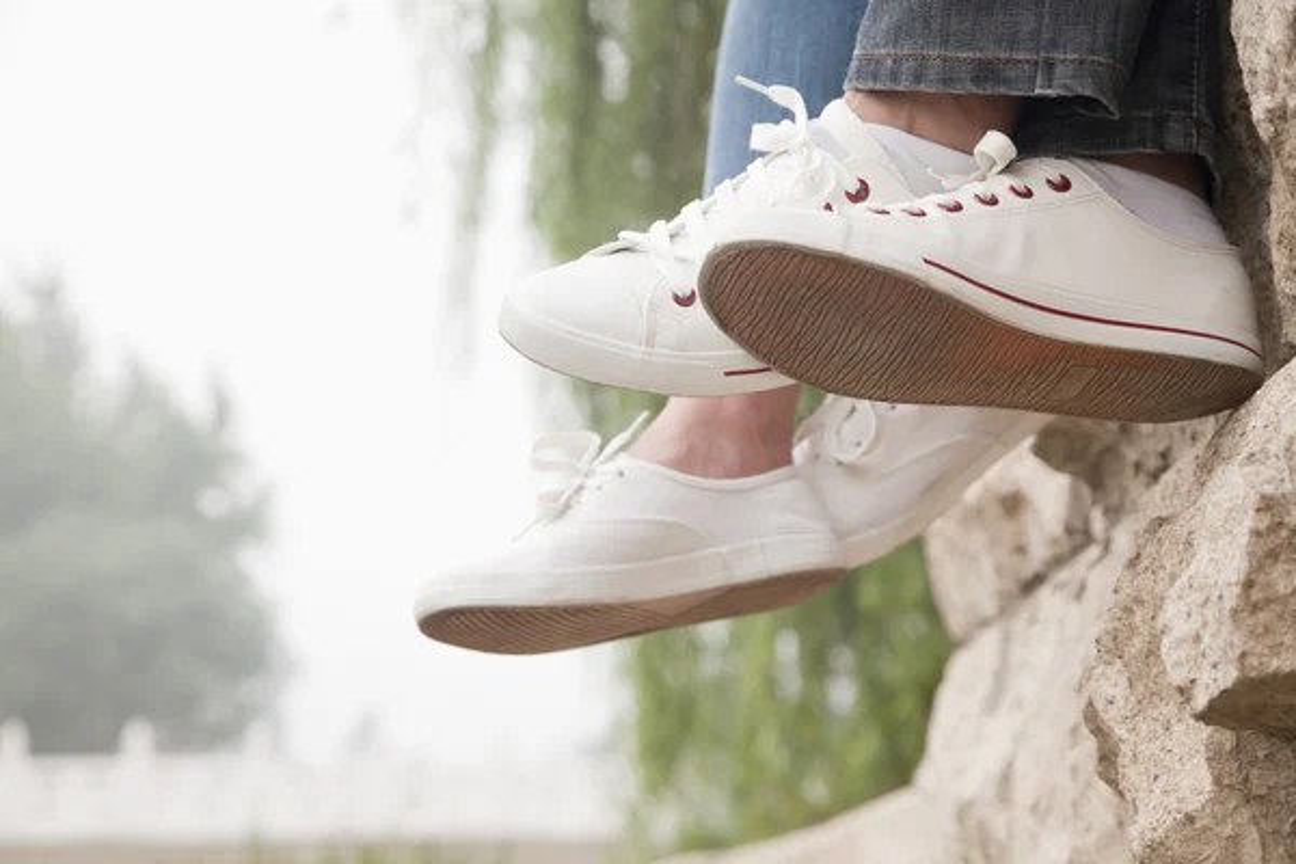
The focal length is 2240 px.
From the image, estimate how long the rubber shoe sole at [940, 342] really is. 266 millimetres.
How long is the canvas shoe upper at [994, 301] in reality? 274 millimetres.
